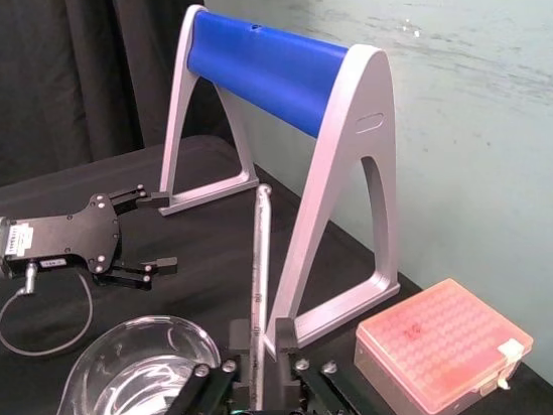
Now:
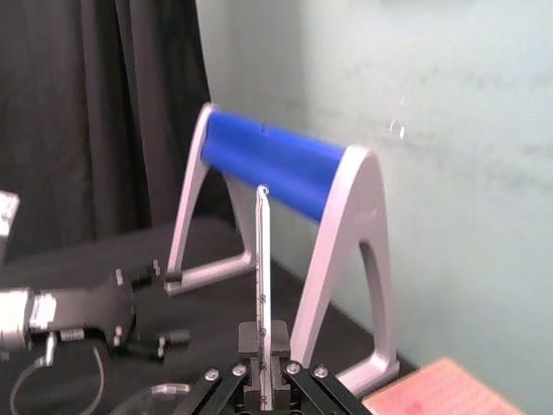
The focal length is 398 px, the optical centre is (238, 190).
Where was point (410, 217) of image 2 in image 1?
[419, 130]
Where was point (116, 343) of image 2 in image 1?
[99, 271]
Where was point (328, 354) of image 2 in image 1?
[326, 276]
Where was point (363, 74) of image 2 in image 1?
out of view
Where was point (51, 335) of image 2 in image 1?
[31, 263]
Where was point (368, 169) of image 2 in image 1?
[374, 72]
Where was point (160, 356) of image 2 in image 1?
[147, 282]
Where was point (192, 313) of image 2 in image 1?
[187, 235]
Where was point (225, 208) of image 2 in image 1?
[223, 127]
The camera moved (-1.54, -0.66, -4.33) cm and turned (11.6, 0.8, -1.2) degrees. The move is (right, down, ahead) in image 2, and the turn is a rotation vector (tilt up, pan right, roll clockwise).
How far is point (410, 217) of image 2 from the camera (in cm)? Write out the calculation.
Match in image 1: (419, 130)
Lens distortion: small
With the camera's turn undone = (419, 130) rotated by (-11.6, -0.8, 1.2) degrees = (411, 215)
Disparity in y = 215 - 217 = -2 px, too small to triangulate
Depth by eye ~ 75.4 cm
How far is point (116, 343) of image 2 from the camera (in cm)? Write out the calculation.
Match in image 1: (99, 271)
Lens distortion: small
With the camera's turn undone = (99, 271) rotated by (-11.6, -0.8, 1.2) degrees = (81, 357)
Disparity in x = 81 - 116 = -35 px
Pixels from centre = 81 - 238 = -157 px
Depth = (focal length * move right - pixels from centre * move ahead) / disparity = (398 * (-1.54) - (-157) * (-4.33)) / (-35) = (-612.92 - 679.81) / (-35) = -1292.73 / (-35) = 36.9 cm
